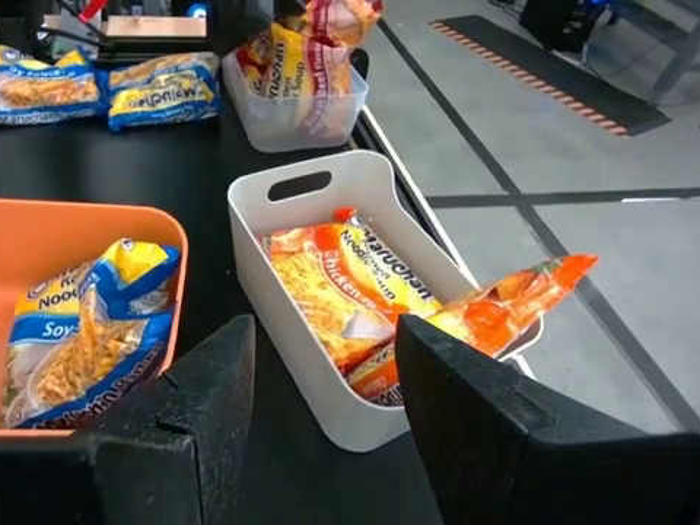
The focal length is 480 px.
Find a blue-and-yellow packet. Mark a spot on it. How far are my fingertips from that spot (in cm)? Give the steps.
Where the fingertips would meet: at (337, 341), depth ~ 10.9 cm
Blue-and-yellow packet: at (166, 88), depth ~ 51.2 cm
Ahead = object depth - fingertip depth = 51.2 - 10.9 = 40.3 cm
Right of the fingertips ~ -14.4 cm
Down from the fingertips ~ -20.5 cm
Distance = sqrt(ahead**2 + right**2 + down**2) = sqrt(40.3**2 + (-14.4)**2 + (-20.5)**2) = 47.5 cm
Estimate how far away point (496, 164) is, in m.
2.025
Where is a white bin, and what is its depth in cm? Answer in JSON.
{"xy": [360, 425], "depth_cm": 25.4}
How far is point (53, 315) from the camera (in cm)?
28.9
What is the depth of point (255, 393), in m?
0.316
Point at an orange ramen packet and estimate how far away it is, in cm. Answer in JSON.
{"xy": [350, 283], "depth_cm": 34.1}
